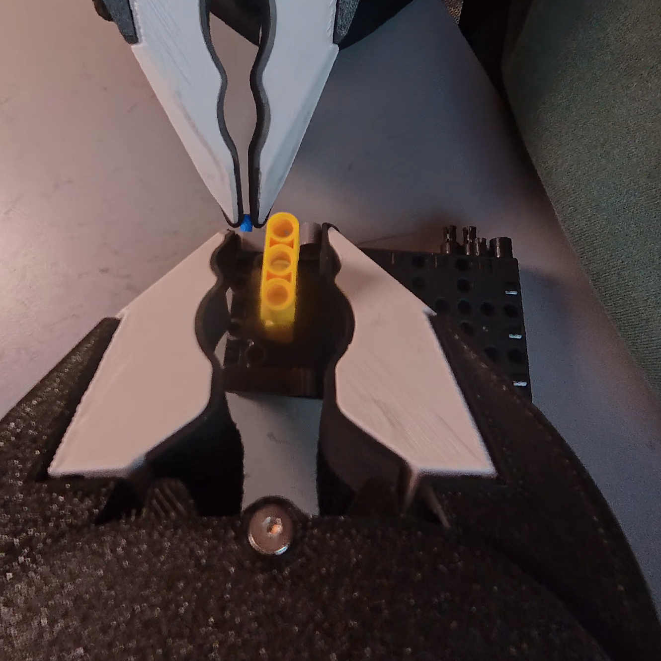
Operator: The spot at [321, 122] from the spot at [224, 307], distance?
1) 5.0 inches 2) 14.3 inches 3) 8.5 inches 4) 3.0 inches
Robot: 1) 5.0 inches
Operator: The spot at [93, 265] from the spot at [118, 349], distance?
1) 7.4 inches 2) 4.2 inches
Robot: 2) 4.2 inches
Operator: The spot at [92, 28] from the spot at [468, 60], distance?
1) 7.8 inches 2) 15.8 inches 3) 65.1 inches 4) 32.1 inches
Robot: 1) 7.8 inches
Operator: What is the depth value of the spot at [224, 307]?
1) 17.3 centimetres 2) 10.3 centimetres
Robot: 2) 10.3 centimetres
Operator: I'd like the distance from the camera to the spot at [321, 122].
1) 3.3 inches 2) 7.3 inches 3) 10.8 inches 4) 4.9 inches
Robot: 2) 7.3 inches
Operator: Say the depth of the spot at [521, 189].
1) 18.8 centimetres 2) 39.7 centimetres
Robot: 1) 18.8 centimetres
